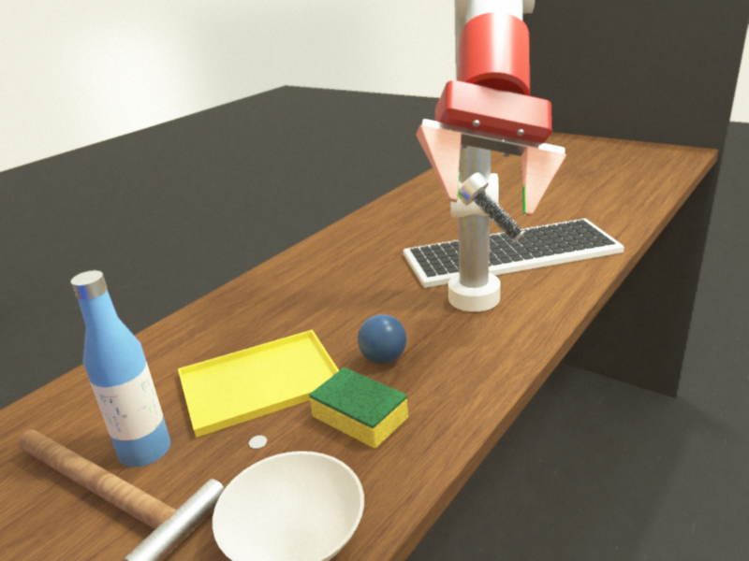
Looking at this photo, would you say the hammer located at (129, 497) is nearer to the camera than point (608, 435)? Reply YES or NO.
YES
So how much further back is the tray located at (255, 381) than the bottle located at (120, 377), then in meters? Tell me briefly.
Just about 0.176 metres.
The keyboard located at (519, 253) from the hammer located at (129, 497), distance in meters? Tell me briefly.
Roughly 0.714 metres in a straight line.
